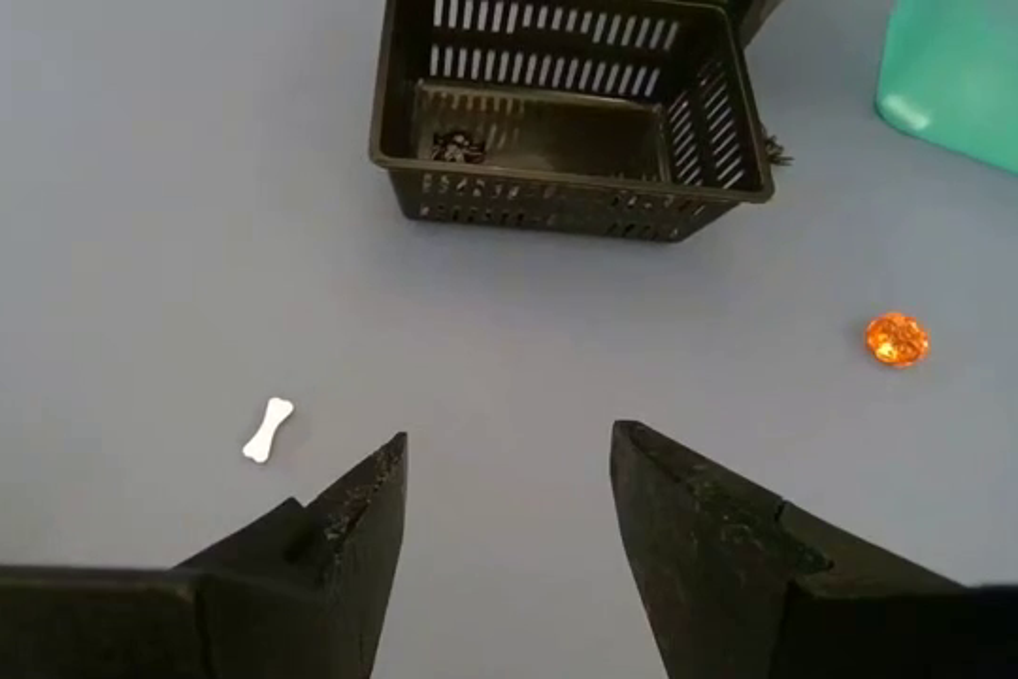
Side to side, the width of the orange pumpkin is about 24 millimeters.
The depth of the orange pumpkin is 264 millimeters.
